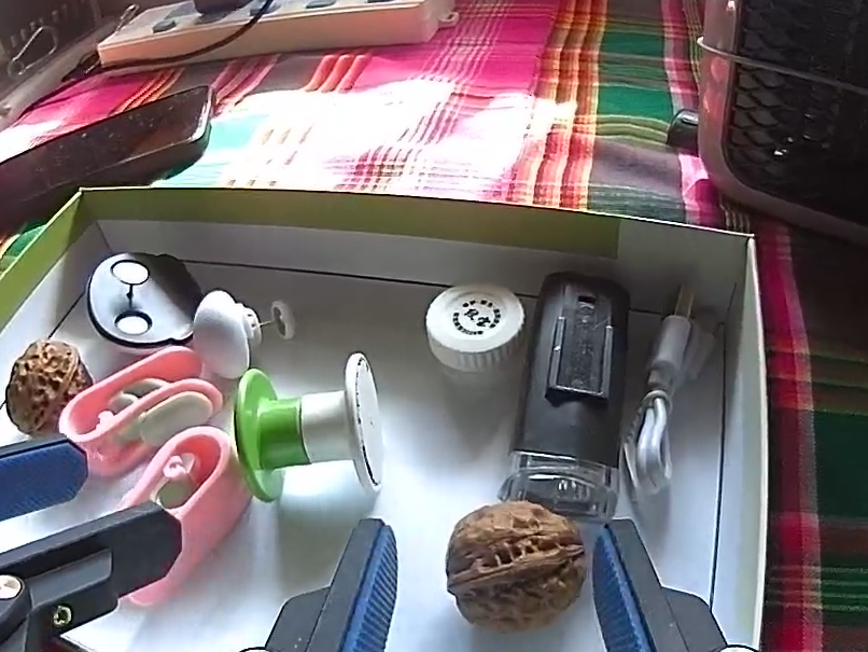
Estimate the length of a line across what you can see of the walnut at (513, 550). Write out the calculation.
Actual size ~ 2.7 cm
Edges: (509, 502), (522, 630)
Size in pixels = sqrt((522 - 509)**2 + (630 - 502)**2) = 129 px
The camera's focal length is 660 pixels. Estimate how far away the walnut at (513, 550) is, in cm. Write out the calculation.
Distance = focal length * actual size / size in pixels = 660 * 2.7 / 129 = 13.8 cm
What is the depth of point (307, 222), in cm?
20.3
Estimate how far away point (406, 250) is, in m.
0.202
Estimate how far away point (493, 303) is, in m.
0.179
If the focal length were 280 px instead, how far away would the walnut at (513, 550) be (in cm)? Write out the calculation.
Distance = focal length * actual size / size in pixels = 280 * 2.7 / 129 = 5.9 cm
